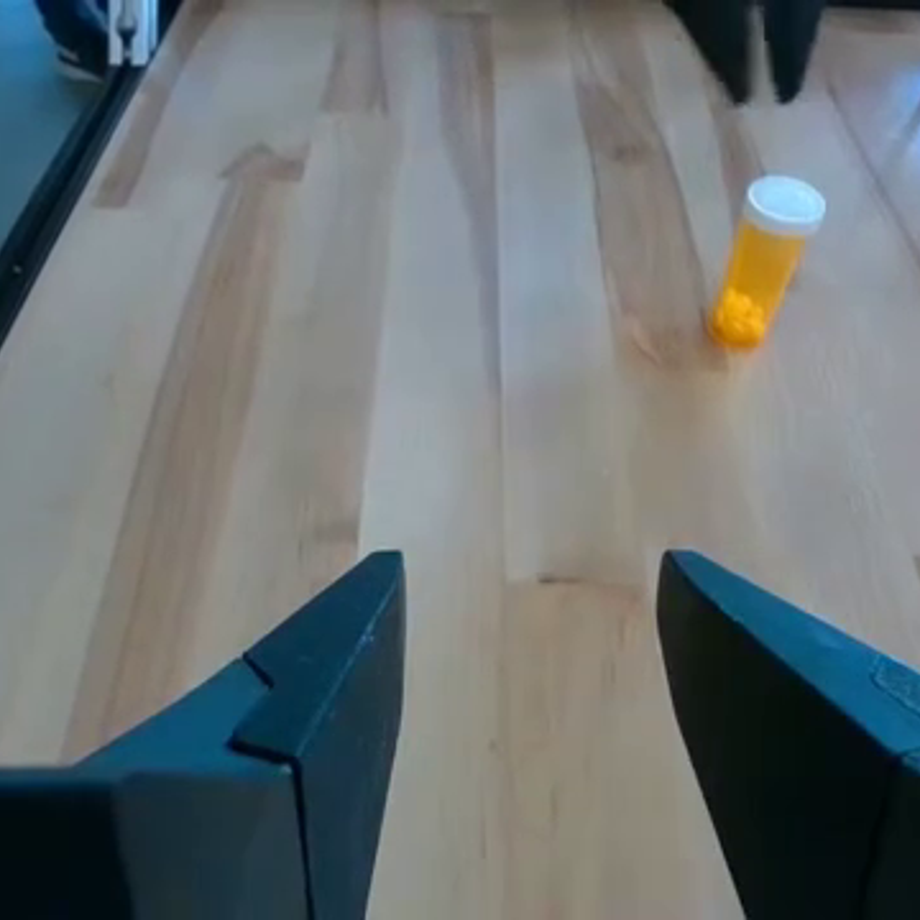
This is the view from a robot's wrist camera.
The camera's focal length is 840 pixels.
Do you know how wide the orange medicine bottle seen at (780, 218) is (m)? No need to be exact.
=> Best guess: 0.02 m.
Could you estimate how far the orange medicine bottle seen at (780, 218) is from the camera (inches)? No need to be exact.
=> It's roughly 11 in from the lens.
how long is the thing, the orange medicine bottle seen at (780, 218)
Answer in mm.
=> 62 mm or so.
